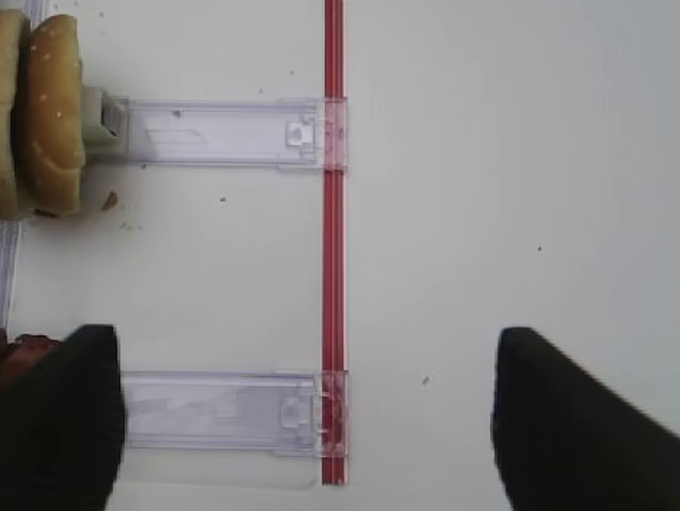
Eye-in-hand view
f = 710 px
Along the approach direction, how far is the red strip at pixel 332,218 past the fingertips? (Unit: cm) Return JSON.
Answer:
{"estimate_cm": 23}
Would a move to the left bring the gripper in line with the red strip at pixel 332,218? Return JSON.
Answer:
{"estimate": false}
